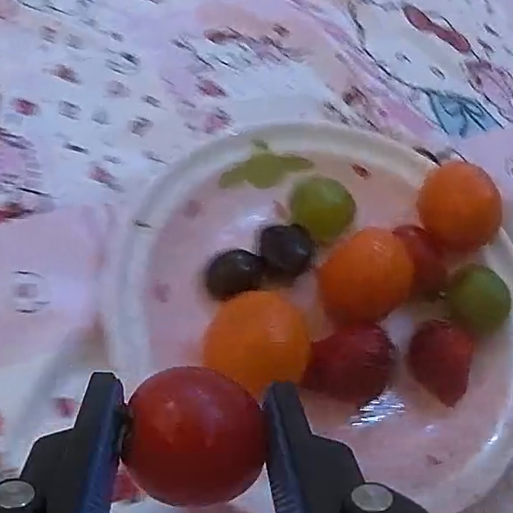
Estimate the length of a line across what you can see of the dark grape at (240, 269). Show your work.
True size ≈ 2.6 cm
Edge pixels: (204, 282), (263, 262)
Size in pixels = √((263 - 204)² + (282 - 262)²) = 62 px
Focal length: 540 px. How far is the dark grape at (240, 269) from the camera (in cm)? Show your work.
Depth = focal length × true size / size in pixels = 540 × 2.6 / 62 = 22.6 cm
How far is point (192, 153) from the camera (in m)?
0.246
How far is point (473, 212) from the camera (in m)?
0.218
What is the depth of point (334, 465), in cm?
8.8
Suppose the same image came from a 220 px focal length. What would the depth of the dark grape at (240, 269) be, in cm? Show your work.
Depth = focal length × true size / size in pixels = 220 × 2.6 / 62 = 9.2 cm
